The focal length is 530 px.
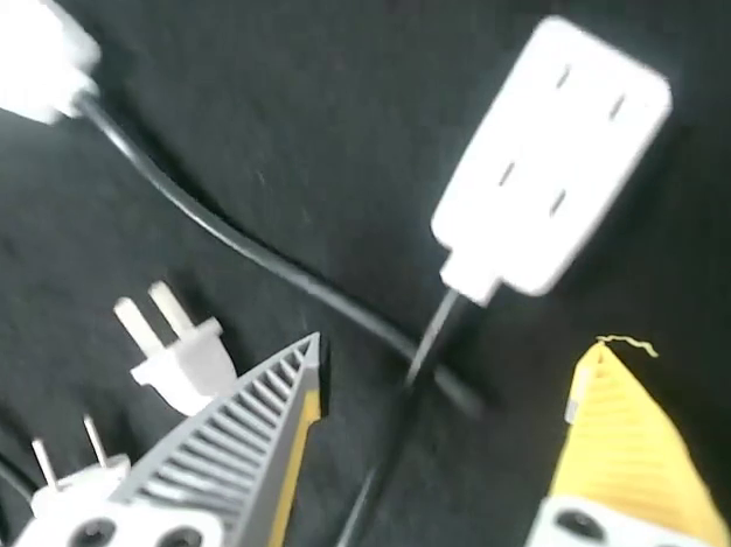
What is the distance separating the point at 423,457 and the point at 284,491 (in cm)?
5.5

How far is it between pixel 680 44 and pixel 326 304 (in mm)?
106

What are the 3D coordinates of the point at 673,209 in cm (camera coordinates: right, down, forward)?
(7.2, -1.5, 12.7)

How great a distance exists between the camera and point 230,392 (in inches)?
4.03

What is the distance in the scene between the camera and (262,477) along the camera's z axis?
8.4cm

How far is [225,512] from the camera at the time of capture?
3.03 inches

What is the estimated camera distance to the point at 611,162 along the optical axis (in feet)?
0.357

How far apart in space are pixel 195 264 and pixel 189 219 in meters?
0.013

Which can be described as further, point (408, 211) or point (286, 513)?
point (408, 211)

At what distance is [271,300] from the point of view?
0.472ft

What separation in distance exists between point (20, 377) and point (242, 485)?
0.112 m

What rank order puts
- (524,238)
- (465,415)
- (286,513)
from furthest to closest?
(465,415), (524,238), (286,513)

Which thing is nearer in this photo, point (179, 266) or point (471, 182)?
point (471, 182)

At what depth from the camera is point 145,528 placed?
0.229 feet

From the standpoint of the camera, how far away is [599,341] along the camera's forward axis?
131 mm

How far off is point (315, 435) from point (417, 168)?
2.97 inches

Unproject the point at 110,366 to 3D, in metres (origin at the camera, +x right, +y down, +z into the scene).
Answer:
(-0.074, 0.027, 0.152)

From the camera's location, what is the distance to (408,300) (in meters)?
0.138

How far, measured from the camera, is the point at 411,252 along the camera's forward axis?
137 mm

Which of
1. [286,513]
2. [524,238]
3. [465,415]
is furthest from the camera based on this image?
[465,415]

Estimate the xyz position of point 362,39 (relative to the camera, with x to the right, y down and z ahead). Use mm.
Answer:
(-1, -61, 138)

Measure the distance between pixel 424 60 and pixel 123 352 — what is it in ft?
0.379
